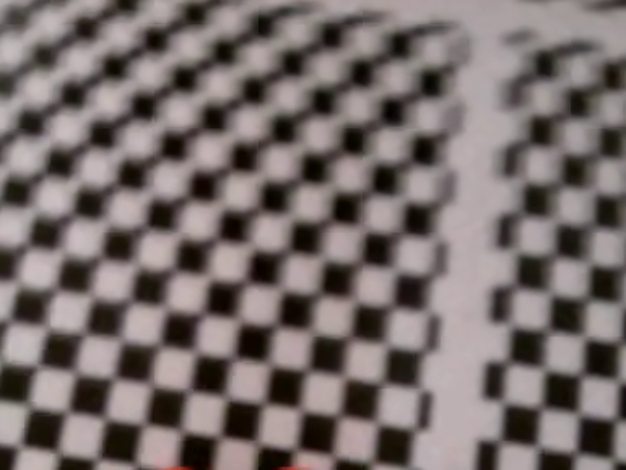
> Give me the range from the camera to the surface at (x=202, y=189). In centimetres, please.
About 10.2 centimetres from the camera.
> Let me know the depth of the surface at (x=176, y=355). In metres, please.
It's 0.096 metres away.
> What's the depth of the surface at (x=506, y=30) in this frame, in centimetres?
It's about 11.1 centimetres away.
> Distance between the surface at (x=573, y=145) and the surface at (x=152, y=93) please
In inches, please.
Roughly 3.1 inches.
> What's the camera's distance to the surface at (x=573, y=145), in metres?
0.111 metres from the camera.
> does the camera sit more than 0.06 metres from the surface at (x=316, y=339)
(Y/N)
Y.
